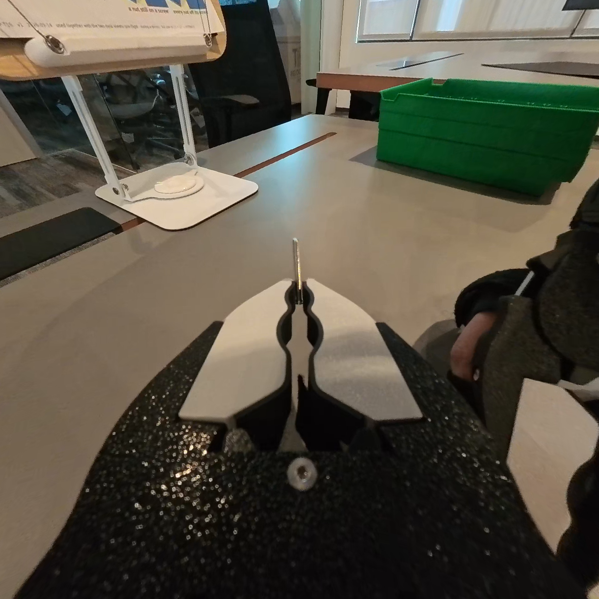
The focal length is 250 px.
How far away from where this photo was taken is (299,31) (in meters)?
3.27

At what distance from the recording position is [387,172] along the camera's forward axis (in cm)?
44.1

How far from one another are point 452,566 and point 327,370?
0.04 meters

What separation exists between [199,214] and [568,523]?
0.40 metres

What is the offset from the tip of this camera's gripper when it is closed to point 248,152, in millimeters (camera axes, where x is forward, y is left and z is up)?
(388, 109, 302)

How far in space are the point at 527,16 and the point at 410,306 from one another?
4129 millimetres

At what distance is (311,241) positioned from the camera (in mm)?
299

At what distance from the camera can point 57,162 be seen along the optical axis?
249.1 centimetres

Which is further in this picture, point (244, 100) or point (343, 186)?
point (244, 100)

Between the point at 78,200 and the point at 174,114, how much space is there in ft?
11.01

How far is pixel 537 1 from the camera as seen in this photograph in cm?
237.0

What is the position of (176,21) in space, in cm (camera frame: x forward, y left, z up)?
(30.8, 15.1, 34.1)

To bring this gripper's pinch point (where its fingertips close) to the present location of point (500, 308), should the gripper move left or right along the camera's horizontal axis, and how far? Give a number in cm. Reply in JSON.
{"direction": "right", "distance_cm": 8.8}

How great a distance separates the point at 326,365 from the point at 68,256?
1.155 feet

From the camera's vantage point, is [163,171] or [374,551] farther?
[163,171]

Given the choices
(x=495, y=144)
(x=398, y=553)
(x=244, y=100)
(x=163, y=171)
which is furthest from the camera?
(x=244, y=100)

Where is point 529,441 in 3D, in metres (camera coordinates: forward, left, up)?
(0.100, -0.091, -0.056)

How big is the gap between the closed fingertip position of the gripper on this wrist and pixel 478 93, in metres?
0.61

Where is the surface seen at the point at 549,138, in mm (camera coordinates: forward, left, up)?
(316, -315, 203)

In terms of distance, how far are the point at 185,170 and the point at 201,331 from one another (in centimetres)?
36.8

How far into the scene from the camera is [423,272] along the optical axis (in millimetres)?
256

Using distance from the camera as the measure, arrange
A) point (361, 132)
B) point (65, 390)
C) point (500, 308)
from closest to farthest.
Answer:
point (500, 308)
point (65, 390)
point (361, 132)

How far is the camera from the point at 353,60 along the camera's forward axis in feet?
11.14

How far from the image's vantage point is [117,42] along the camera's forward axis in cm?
25.1

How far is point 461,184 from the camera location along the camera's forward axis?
401 millimetres

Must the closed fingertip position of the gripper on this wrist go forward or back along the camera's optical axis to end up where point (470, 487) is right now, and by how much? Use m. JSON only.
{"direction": "back", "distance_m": 0.093}

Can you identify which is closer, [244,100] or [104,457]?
[104,457]
